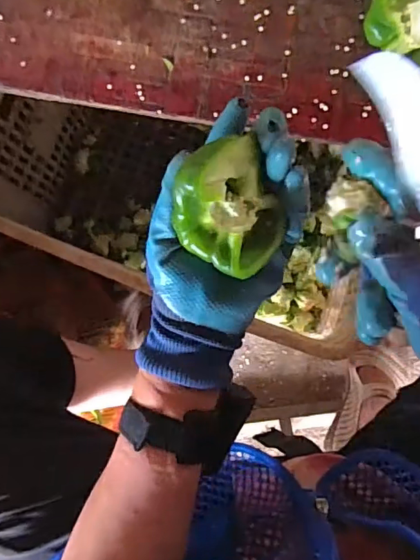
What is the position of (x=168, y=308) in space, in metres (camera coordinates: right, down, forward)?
(-0.027, 0.019, 0.327)

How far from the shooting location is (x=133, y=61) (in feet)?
1.621

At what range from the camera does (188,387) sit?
0.338m

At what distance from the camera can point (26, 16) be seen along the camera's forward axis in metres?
0.513

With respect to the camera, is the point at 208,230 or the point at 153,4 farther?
the point at 153,4

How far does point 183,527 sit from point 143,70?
1.355 ft

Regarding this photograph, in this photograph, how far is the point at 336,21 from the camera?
47.1cm

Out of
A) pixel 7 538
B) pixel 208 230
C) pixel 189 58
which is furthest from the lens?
pixel 189 58

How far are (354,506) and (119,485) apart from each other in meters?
0.195

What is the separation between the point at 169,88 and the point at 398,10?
0.719 ft

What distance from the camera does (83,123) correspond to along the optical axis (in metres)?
0.823

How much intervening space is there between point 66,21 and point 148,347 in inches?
14.66

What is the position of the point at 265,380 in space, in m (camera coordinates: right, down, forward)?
(0.090, 0.162, 0.797)

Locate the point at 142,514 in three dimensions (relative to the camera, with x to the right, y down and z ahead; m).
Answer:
(-0.043, 0.151, 0.320)

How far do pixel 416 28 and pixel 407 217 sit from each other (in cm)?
24.1

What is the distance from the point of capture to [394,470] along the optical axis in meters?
0.400

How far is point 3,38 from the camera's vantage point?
1.691 feet

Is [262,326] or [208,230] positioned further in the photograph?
[262,326]

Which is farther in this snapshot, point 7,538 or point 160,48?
point 160,48

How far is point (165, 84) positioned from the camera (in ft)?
1.608

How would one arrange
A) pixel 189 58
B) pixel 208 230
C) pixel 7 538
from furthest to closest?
pixel 189 58
pixel 7 538
pixel 208 230

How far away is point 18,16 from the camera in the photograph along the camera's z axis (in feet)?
1.694

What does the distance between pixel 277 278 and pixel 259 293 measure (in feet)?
0.057
